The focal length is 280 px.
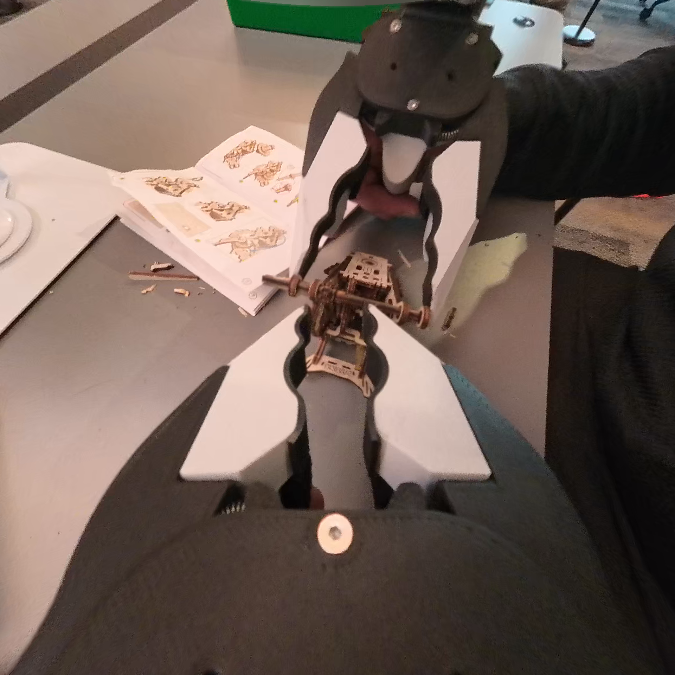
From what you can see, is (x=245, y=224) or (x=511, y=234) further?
(x=511, y=234)

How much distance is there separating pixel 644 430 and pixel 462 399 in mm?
150

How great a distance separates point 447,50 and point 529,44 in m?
0.476

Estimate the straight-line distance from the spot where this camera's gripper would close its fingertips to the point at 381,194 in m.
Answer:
0.122

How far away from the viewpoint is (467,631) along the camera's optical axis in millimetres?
39

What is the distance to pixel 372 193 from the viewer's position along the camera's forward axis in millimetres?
220

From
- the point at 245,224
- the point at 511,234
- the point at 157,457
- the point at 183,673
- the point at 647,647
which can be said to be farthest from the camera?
the point at 511,234

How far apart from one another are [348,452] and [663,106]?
0.371 m

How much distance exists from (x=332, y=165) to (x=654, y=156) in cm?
30.5

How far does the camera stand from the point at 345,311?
17.1cm

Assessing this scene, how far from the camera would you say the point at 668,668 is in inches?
5.52

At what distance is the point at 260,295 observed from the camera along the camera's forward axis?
0.223 m

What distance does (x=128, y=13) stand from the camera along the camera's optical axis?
16.67 inches

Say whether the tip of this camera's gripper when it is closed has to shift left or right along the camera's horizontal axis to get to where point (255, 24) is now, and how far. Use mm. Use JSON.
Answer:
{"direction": "left", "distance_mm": 119}

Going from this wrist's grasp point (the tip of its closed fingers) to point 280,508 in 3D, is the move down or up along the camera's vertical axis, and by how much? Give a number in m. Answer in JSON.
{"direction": "down", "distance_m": 0.049}

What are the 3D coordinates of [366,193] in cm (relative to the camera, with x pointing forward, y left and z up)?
(22.1, -2.3, 11.2)

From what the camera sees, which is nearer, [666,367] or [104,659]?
[104,659]

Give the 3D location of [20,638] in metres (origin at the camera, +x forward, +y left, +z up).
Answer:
(0.142, 0.159, -0.152)

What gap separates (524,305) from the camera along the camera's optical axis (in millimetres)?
238

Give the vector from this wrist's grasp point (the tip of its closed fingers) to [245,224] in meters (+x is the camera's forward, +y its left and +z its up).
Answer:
(0.095, 0.080, 0.083)

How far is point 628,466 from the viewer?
15.8 cm

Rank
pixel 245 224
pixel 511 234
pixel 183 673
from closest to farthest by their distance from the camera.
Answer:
pixel 183 673 → pixel 245 224 → pixel 511 234

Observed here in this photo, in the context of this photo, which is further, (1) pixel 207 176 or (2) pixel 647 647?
(1) pixel 207 176

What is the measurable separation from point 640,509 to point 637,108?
302 millimetres

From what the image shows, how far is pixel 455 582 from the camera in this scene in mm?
44

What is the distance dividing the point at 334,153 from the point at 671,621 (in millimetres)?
307

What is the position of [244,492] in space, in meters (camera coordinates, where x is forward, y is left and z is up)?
(0.064, 0.021, -0.035)
